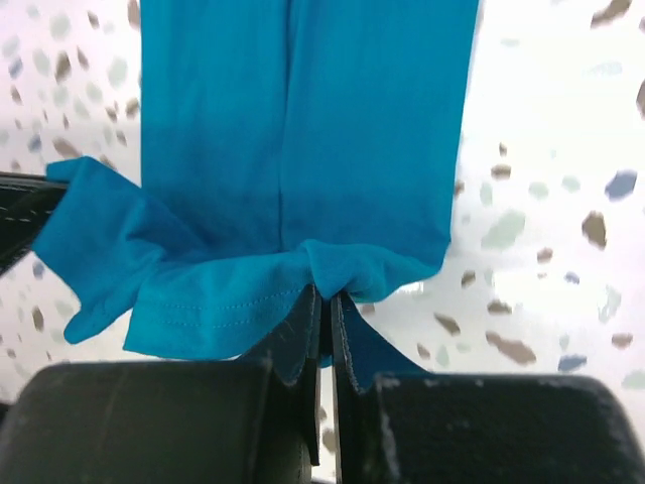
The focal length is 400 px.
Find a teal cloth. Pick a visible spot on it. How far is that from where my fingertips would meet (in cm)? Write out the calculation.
Where the fingertips would meet: at (326, 296), depth ~ 14.9 cm
Teal cloth: at (300, 120), depth ~ 24.2 cm
Forward = object depth - fingertip depth = 24.2 - 14.9 = 9.3 cm
Right of the fingertips ~ -1.7 cm
Down from the fingertips ~ -9.6 cm
Straight-line distance = sqrt(forward**2 + right**2 + down**2) = sqrt(9.3**2 + (-1.7)**2 + (-9.6)**2) = 13.5 cm
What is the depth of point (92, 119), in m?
0.29
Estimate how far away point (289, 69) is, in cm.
24.1
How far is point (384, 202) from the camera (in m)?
0.24
